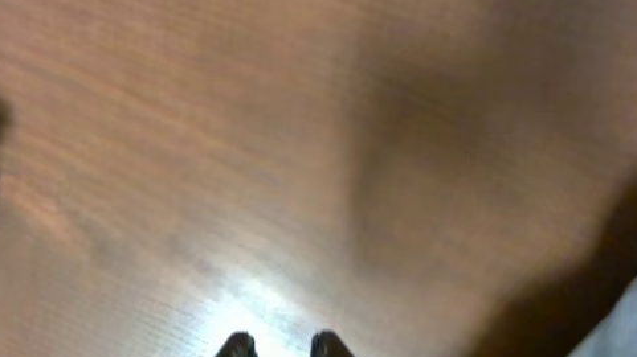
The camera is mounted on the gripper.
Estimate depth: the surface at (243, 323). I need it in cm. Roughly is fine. 16 cm.
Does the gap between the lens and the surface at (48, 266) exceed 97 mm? Yes.
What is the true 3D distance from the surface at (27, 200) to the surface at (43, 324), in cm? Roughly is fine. 5 cm.
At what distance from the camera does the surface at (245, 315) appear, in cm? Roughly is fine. 16 cm.
